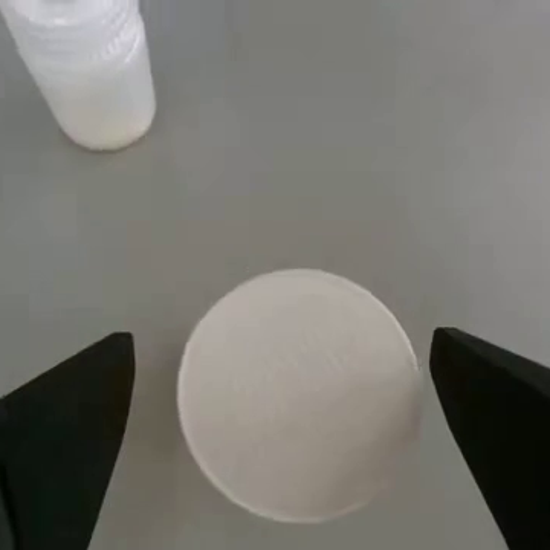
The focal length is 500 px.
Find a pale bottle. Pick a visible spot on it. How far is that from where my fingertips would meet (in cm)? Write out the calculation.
Where the fingertips would meet: at (293, 355), depth: about 10.9 cm
Pale bottle: at (89, 74), depth: about 12.7 cm
Ahead = object depth - fingertip depth = 12.7 - 10.9 = 1.8 cm
Right of the fingertips: about -5.1 cm
Down from the fingertips: about -6.9 cm
Total distance = sqrt(ahead^2 + right^2 + down^2) = sqrt(1.8^2 + (-5.1)^2 + (-6.9)^2) = 8.8 cm
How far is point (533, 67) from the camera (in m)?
0.181
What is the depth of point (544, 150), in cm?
17.4
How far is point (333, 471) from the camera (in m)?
0.084
